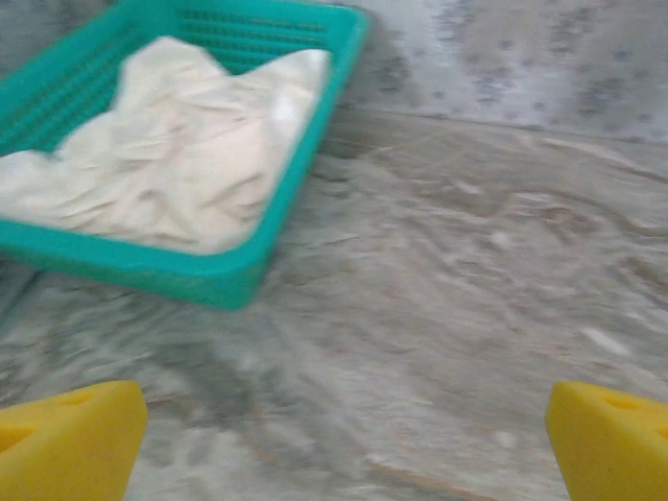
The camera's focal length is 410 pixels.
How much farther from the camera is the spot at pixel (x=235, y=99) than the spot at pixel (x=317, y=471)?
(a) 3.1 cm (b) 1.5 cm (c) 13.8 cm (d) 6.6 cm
(c) 13.8 cm
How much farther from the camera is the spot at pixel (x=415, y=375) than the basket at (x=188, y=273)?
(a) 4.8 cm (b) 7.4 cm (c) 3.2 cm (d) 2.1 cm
(b) 7.4 cm
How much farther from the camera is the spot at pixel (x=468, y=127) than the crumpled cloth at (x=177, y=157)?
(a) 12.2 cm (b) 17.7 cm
(a) 12.2 cm
